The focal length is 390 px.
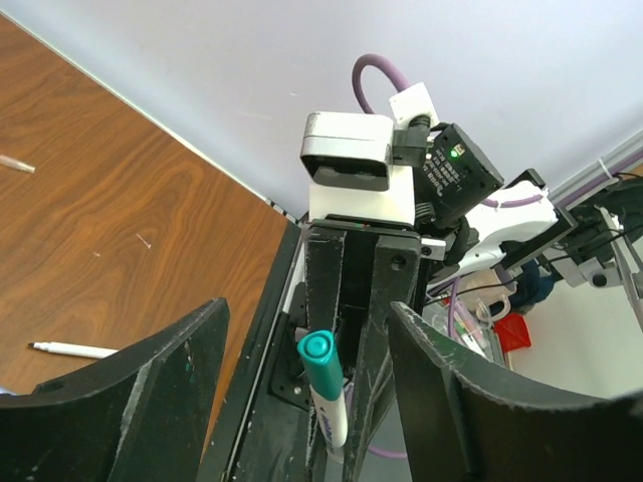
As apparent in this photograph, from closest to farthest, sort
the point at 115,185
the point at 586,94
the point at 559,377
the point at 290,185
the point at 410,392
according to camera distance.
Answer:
the point at 410,392, the point at 115,185, the point at 586,94, the point at 290,185, the point at 559,377

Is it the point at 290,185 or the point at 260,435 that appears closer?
the point at 260,435

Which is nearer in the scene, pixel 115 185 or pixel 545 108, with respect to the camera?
pixel 115 185

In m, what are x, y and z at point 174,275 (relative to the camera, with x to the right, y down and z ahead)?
(-0.197, 0.040, 0.500)

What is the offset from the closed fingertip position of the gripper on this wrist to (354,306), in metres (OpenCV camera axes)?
(0.023, 0.011, 0.077)

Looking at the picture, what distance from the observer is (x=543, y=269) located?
1.303m

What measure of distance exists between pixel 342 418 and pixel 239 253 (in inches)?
18.00

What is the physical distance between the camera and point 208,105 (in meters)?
0.681

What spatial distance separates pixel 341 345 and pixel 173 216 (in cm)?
41.5

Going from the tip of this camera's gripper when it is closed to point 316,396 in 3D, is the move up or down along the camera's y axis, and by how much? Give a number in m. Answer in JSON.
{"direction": "down", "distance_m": 0.035}

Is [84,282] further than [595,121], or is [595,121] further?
[595,121]

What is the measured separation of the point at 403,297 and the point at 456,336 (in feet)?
2.305

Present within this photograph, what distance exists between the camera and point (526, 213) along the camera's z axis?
437 millimetres

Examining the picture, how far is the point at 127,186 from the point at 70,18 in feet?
1.082

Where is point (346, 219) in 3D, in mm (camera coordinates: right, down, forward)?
(10, -14, 219)

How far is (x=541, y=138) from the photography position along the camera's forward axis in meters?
0.622

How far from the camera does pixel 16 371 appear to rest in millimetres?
340

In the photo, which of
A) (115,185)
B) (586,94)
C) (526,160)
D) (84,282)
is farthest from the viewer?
(526,160)

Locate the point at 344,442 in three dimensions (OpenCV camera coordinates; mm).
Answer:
(8, 93, 183)

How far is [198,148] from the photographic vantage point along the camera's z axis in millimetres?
715

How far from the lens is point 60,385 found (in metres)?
0.071

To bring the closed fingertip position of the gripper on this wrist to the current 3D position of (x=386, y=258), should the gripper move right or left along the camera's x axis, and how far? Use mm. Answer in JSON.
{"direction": "right", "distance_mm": 37}

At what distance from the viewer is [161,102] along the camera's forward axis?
68.4 centimetres

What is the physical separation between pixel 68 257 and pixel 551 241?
0.572 m

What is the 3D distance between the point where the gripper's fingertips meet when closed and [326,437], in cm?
7.5

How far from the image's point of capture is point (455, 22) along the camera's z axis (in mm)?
540

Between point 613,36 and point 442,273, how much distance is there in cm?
44.4
